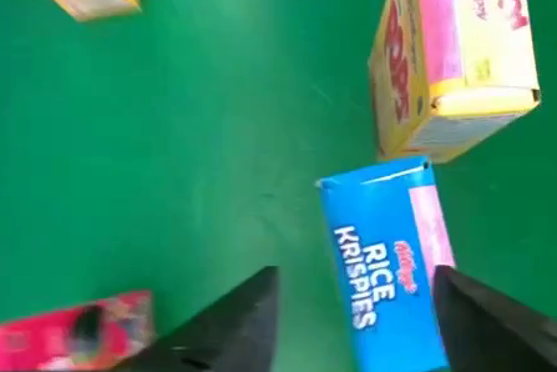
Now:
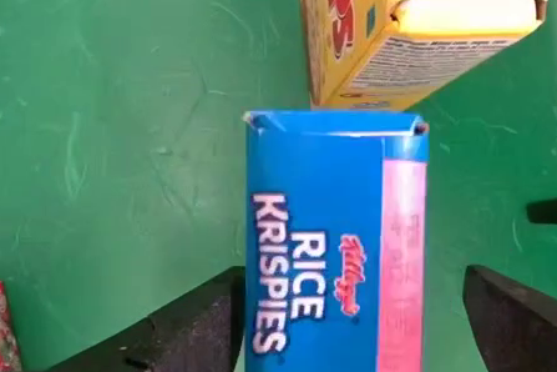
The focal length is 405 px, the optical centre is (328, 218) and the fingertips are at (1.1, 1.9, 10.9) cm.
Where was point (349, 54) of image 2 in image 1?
[407, 123]
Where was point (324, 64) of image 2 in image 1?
[389, 127]
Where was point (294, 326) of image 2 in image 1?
[378, 306]
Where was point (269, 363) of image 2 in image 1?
[367, 334]
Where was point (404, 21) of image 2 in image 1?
[440, 108]
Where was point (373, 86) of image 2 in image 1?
[425, 144]
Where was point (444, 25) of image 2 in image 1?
[469, 108]
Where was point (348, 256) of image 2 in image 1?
[402, 254]
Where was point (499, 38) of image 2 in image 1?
[509, 113]
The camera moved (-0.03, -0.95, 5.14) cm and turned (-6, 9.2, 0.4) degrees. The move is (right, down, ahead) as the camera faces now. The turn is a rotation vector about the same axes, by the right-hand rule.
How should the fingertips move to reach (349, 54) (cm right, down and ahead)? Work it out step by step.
In image 1: (407, 123)
Lens distortion: small
Corrected for the turn = (407, 123) rotated by (6, -9.2, -0.4) degrees = (341, 79)
Shift in y = 79 - 54 = 25 px
Pixels from centre = 79 - 218 = -139 px
Depth = (focal length * move down - pixels from centre * move ahead) / shift = (405 * (-0.95) - (-139) * 5.14) / 25 = (-384.75 - (-714.46)) / 25 = 329.71 / 25 = 13.2 cm
Right of the camera = (x - centre x) * depth / focal length = (349 - 328) * 13.2 / 405 = 0.7 cm
Down from the camera = (y - centre y) * depth / focal length = (54 - 218) * 13.2 / 405 = -5.3 cm
From the fingertips = (right, down, depth) - fingertips = (0.7, -5.3, 13.2) - (1.1, 1.9, 10.9) = (-0.4, -7.2, 2.3) cm
Is that point where the fingertips would close? no
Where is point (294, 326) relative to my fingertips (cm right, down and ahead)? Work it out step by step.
In image 1: (378, 306)
Lens distortion: small
Corrected for the turn = (378, 306) rotated by (6, -9.2, -0.4) degrees = (313, 262)
Shift in y = 262 - 326 = -64 px
Pixels from centre = 262 - 218 = 44 px
Depth = (focal length * move down - pixels from centre * move ahead) / shift = (405 * (-0.95) - 44 * 5.14) / (-64) = (-384.75 - 226.16) / (-64) = -610.91 / (-64) = 9.5 cm
Right of the camera = (x - centre x) * depth / focal length = (294 - 328) * 9.5 / 405 = -0.8 cm
Down from the camera = (y - centre y) * depth / focal length = (326 - 218) * 9.5 / 405 = 2.5 cm
From the fingertips = (right, down, depth) - fingertips = (-0.8, 2.5, 9.5) - (1.1, 1.9, 10.9) = (-1.9, 0.6, -1.4) cm
Is that point where the fingertips would close? yes
